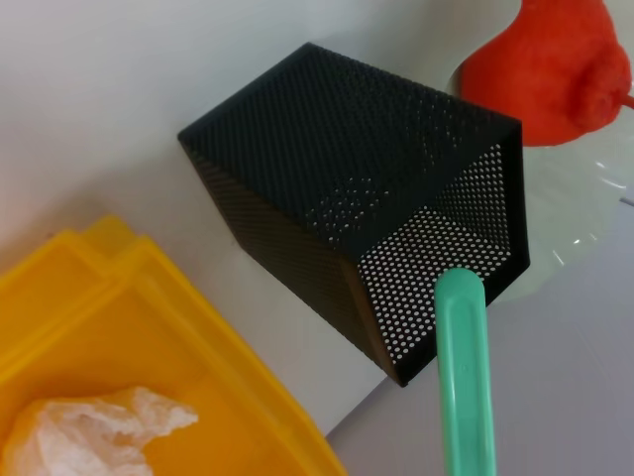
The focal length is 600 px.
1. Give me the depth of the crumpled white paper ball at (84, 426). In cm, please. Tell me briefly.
Around 24 centimetres.
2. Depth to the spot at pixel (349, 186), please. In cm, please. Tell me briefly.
About 19 centimetres from the camera.
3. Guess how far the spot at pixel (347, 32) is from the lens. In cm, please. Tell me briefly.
Roughly 27 centimetres.
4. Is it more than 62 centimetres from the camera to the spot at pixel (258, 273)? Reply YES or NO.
NO
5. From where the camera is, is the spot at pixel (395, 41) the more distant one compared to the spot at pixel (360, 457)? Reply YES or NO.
NO
